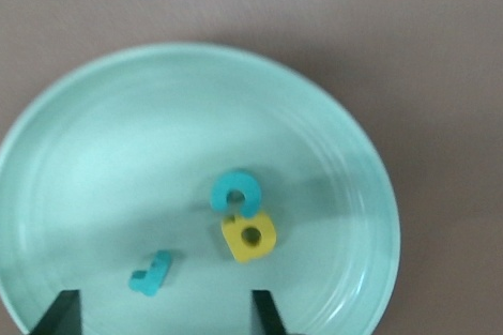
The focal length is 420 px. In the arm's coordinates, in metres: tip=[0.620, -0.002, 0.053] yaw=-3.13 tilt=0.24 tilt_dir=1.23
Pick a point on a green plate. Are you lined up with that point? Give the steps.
Green plate: at (124, 156)
Spot straight below the gripper: (180, 239)
Gap right in the picture ≈ -0.026 m
Gap up in the picture ≈ 0.044 m
Picture right, in the arm's axes = (cos(yaw), sin(yaw)) = (cos(-3.13), sin(-3.13)) = (-1.000, -0.012)
Picture up, in the arm's axes = (-sin(yaw), cos(yaw)) = (0.012, -1.000)
Move = gap right × picture right + gap up × picture up = -0.026 × (-1.000, -0.012) + 0.044 × (0.012, -1.000) = (0.027, -0.044) m
Goal = tip + move = (0.620, -0.002) + (0.027, -0.044) = (0.647, -0.046) m
Distance to move = √(0.027² + (-0.044)²) = 0.052 m
Lined up (within 0.02 m)? 0.052 ≥ 0.02, so no
